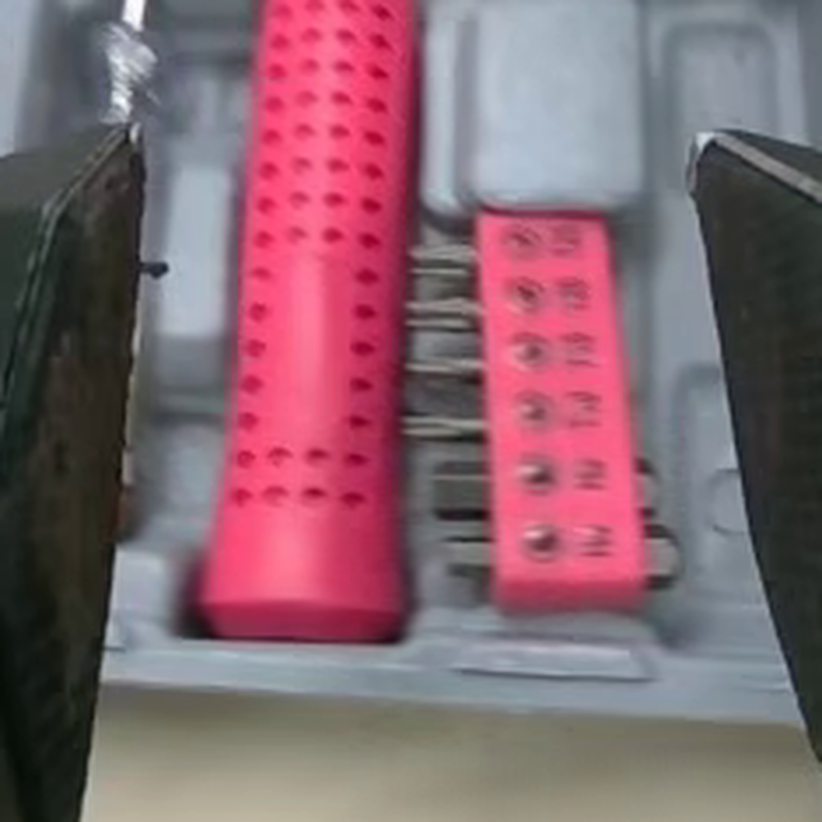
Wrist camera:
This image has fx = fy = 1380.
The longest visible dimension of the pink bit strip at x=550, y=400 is 47 mm.
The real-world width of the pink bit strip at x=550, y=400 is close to 17 mm.
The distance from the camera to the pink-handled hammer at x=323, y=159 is 173 mm.
